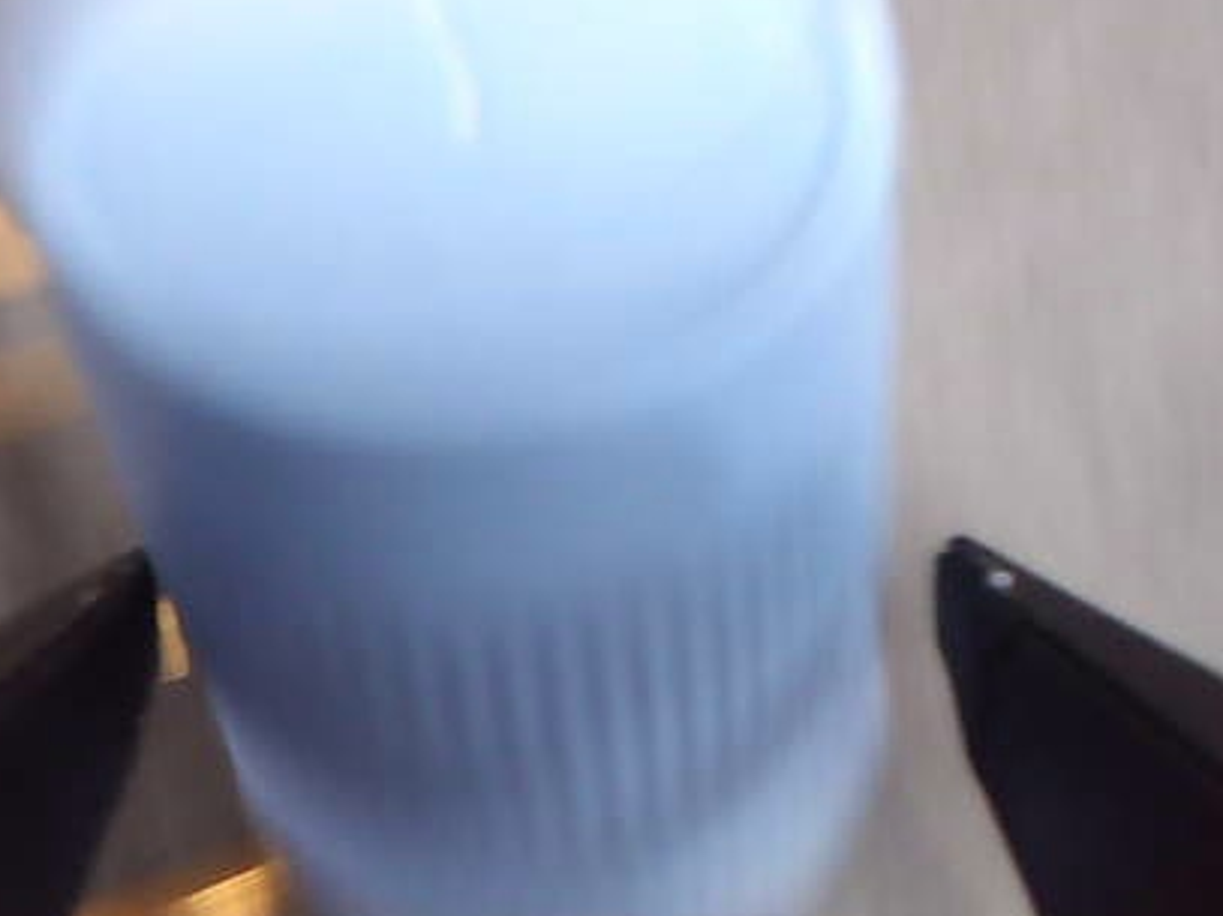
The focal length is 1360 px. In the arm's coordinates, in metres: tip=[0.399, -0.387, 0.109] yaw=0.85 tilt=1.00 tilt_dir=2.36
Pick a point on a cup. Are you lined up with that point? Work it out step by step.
Cup: at (470, 340)
Spot straight below the gripper: (550, 590)
Gap right in the picture ≈ -0.009 m
Gap up in the picture ≈ -0.007 m (measured parallel to the ground, though from here the point appears above the landing spot)
Picture right, in the arm's axes = (cos(yaw), sin(yaw)) = (cos(0.85), sin(0.85)) = (0.660, 0.751)
Picture up, in the arm's axes = (-sin(yaw), cos(yaw)) = (-0.751, 0.660)
Move = gap right × picture right + gap up × picture up = -0.009 × (0.660, 0.751) + (-0.007) × (-0.751, 0.660) = (-0.001, -0.011) m
Goal = tip + move = (0.399, -0.387) + (-0.001, -0.011) = (0.398, -0.398) m
Distance to move = √((-0.001)² + (-0.011)²) = 0.011 m
Lined up (within 0.02 m)? 0.011 < 0.02, so yes
